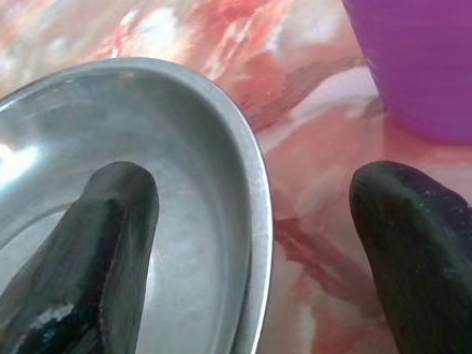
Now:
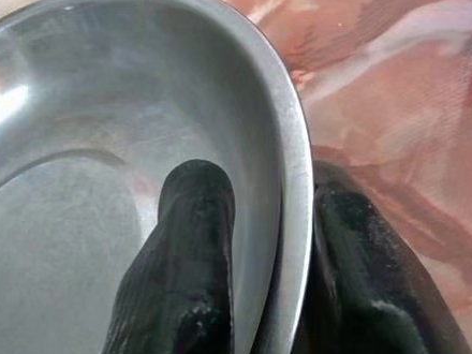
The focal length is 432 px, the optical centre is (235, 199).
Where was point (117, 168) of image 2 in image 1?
hidden
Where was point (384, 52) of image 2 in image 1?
[304, 116]
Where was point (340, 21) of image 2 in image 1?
[269, 90]
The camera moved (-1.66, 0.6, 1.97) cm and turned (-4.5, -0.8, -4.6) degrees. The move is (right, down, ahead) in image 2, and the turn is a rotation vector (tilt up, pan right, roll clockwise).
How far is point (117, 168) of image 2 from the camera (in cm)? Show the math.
Same point in image 1: hidden, so can't triangulate
Estimated depth ≈ 14.7 cm
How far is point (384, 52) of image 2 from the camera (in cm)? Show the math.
Same point in image 1: (304, 116)
Lens distortion: small
With the camera's turn undone = (304, 116) rotated by (4.5, 0.8, 4.6) degrees = (319, 86)
Shift in x = 319 - 384 = -65 px
Pixels from centre = 319 - 235 = 84 px
Depth = (focal length × move right - pixels from centre × move ahead) / shift = (432 × (-1.66) - 84 × 1.97) / (-65) = (-717.12 - 165.48) / (-65) = -882.6 / (-65) = 13.6 cm
